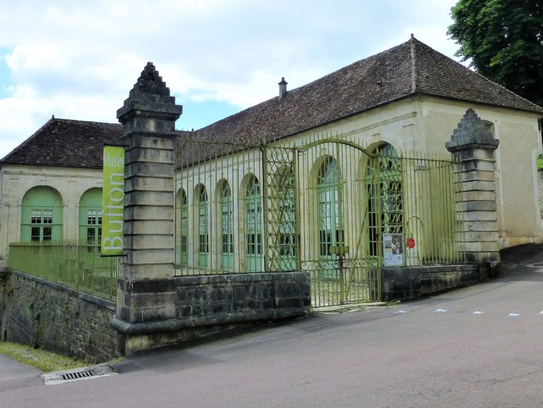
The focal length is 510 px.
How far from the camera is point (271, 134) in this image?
69.1 ft

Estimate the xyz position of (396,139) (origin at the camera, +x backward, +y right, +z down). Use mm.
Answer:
(-15866, 3848, -2009)

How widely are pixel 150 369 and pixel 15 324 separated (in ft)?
53.8

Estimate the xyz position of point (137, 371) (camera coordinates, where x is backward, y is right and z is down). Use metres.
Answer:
(-6.89, -1.85, 2.31)

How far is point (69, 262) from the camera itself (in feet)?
42.3

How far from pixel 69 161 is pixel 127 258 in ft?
71.4

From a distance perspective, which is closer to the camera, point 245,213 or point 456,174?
point 245,213

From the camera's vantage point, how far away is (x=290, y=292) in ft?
30.2

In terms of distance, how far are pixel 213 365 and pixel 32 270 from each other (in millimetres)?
13690

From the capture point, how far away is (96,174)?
2834 cm

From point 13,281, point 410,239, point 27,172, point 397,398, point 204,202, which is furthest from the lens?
point 27,172

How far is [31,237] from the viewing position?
2682 cm

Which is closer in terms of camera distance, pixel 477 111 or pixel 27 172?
pixel 477 111

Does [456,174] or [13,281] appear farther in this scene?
[13,281]

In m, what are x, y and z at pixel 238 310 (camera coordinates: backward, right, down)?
(-8.65, -0.58, 1.83)

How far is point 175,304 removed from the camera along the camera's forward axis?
8.10m

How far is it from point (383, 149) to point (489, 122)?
146 inches

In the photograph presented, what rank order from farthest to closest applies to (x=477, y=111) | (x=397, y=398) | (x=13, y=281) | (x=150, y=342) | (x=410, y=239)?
(x=13, y=281) > (x=477, y=111) > (x=410, y=239) > (x=150, y=342) > (x=397, y=398)

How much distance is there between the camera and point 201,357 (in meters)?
7.29

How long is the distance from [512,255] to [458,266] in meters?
4.87

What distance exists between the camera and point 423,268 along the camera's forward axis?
11.1 meters

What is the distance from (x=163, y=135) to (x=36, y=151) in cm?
2192

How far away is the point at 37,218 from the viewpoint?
89.0 ft
